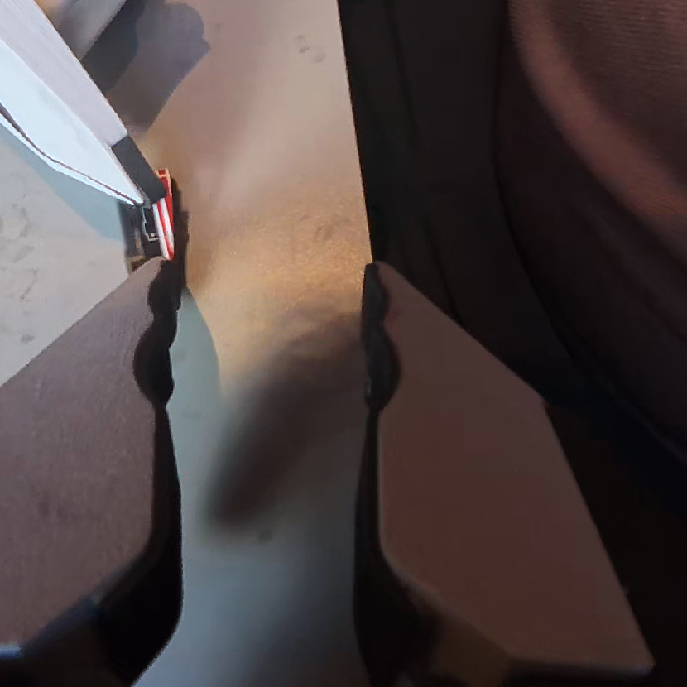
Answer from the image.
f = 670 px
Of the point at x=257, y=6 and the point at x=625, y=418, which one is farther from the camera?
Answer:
point at x=625, y=418
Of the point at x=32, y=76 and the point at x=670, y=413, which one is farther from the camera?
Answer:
point at x=670, y=413
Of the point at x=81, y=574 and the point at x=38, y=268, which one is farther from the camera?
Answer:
point at x=38, y=268
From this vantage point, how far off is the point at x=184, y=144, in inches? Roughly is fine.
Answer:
7
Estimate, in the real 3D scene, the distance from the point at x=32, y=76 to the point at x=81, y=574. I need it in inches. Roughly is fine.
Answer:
4
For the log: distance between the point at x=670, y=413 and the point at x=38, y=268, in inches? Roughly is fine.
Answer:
8
